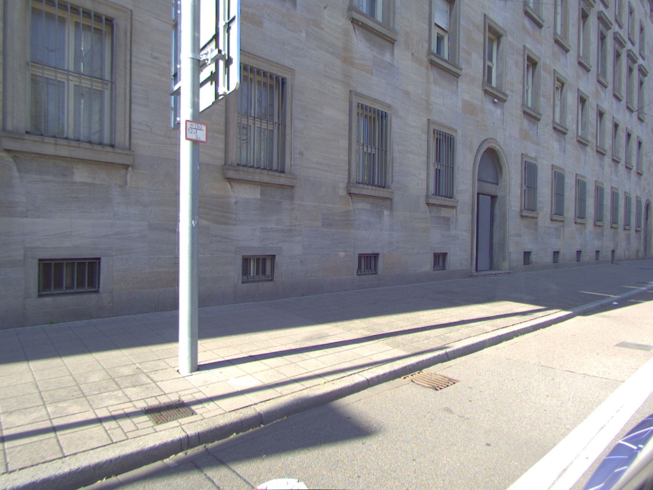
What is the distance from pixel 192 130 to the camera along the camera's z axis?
4083mm

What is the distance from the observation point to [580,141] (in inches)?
838

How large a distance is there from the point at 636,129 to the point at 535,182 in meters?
17.9

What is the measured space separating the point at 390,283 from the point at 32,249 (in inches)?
316

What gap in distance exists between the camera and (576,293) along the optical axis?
1109cm

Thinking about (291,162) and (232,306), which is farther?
(291,162)

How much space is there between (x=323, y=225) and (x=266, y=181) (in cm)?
182

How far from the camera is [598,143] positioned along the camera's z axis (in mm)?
23356

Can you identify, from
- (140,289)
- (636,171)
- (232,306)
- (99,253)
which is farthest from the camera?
(636,171)

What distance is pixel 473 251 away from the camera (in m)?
14.0

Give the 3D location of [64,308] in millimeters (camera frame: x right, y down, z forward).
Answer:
(-3852, 898, 5772)

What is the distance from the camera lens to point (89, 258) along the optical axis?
6.09m

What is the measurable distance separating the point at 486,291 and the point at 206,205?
7397mm

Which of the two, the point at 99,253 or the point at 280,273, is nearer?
the point at 99,253

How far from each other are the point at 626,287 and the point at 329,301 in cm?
1056

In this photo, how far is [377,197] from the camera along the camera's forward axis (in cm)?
1057

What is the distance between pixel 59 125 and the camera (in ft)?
19.5

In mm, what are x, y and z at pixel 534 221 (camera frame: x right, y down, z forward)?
(8702, -978, 17452)

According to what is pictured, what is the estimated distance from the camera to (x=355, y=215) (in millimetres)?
10010

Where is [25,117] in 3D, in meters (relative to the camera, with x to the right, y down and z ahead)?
(-4.26, -1.73, 5.51)

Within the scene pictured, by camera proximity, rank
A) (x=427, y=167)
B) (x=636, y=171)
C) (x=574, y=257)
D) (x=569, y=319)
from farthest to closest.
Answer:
(x=636, y=171) > (x=574, y=257) > (x=427, y=167) > (x=569, y=319)

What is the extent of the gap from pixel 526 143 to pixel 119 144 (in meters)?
15.7

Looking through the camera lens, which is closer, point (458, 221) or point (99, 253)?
point (99, 253)
